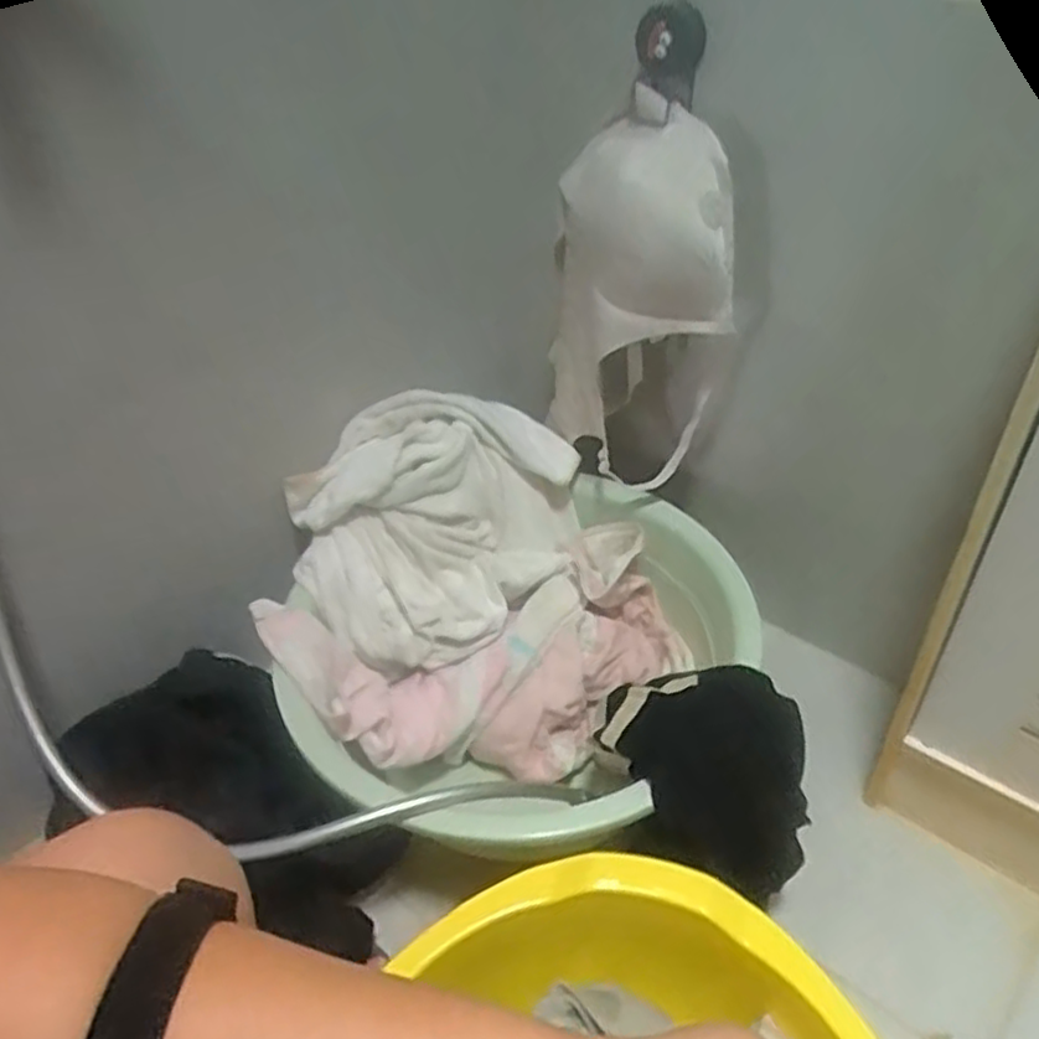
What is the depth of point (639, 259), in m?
0.756
